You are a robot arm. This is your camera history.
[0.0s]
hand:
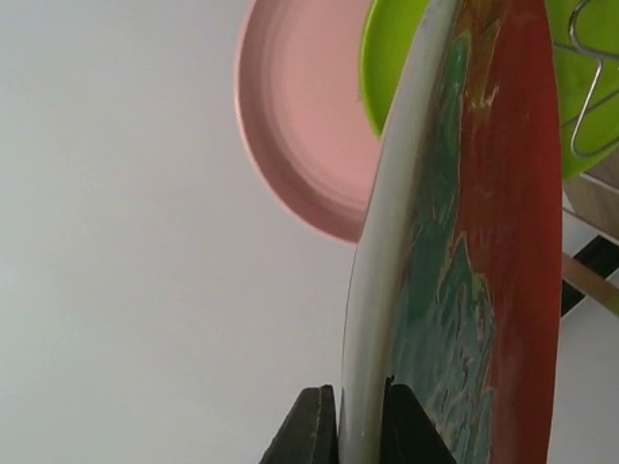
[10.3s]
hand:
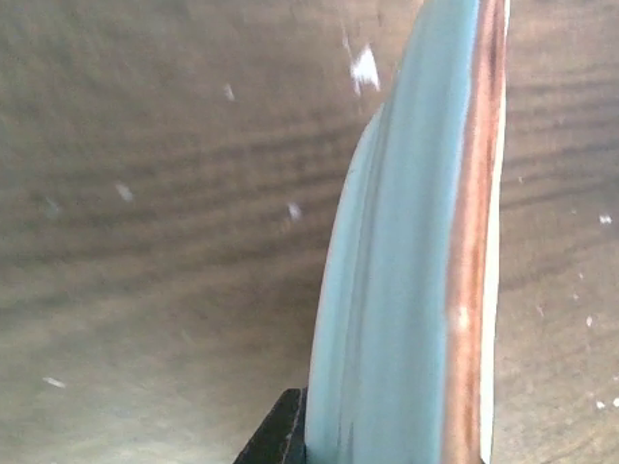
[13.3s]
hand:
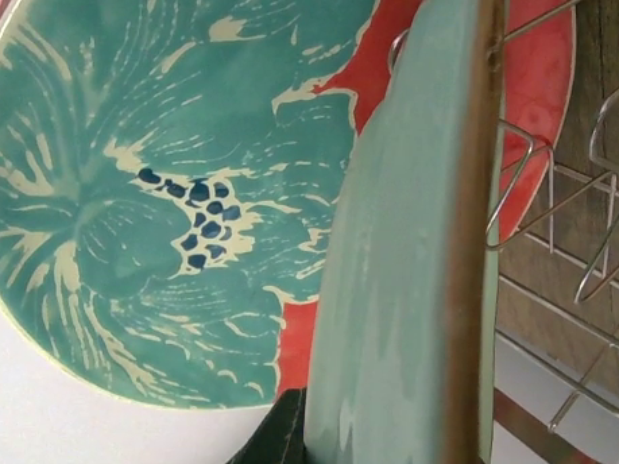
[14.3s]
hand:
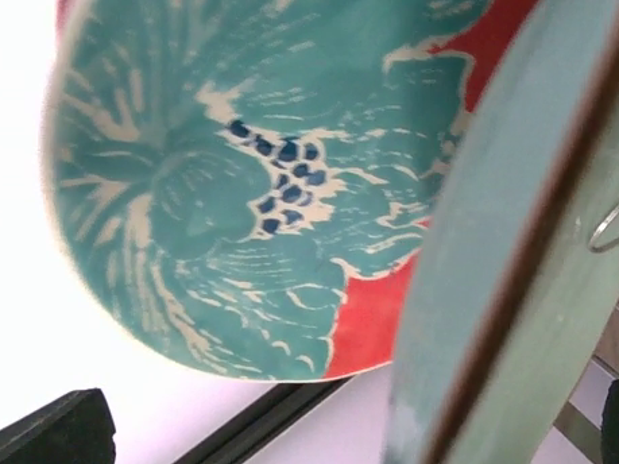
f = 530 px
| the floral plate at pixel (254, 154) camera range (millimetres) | 150 |
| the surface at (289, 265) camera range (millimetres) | 187 |
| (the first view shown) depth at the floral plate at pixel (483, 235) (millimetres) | 160 |
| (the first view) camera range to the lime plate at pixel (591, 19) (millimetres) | 229 |
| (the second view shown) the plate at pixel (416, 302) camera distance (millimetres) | 63 |
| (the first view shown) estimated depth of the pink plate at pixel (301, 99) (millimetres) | 296 |
